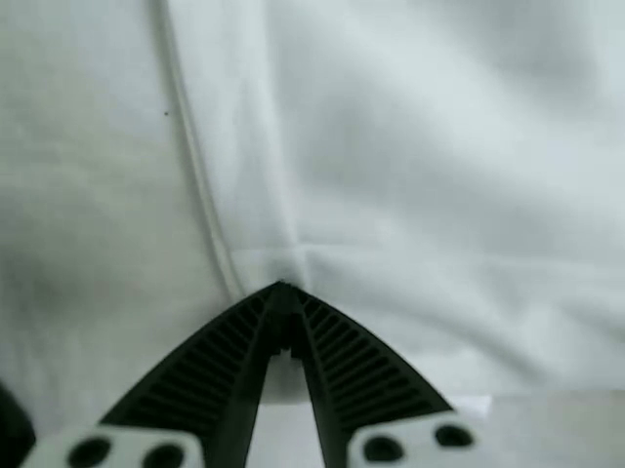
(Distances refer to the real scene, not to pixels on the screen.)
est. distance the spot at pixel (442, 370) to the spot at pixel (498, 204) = 0.055 m
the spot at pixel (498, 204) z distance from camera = 0.128 m
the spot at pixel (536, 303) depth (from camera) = 0.139 m
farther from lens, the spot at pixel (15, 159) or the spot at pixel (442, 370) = The spot at pixel (442, 370)
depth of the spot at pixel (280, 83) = 0.111 m
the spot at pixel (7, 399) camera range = 0.128 m
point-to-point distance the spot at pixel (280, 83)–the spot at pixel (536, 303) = 0.103 m
